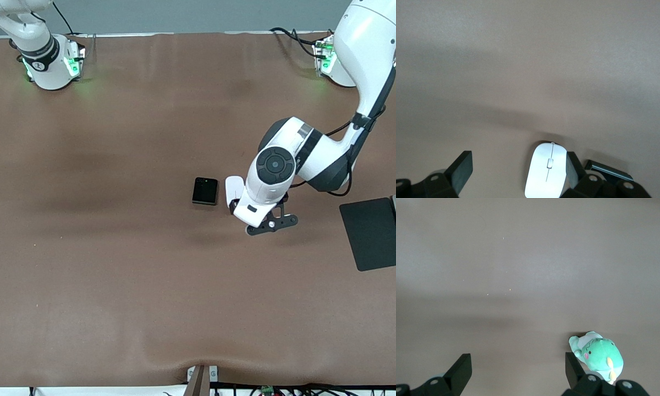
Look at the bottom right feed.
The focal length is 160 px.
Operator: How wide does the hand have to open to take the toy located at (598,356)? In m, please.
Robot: Around 0.096 metres
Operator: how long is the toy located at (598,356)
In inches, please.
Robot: Around 6.1 inches
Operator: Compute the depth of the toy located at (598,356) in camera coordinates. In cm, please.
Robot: Around 41.6 centimetres
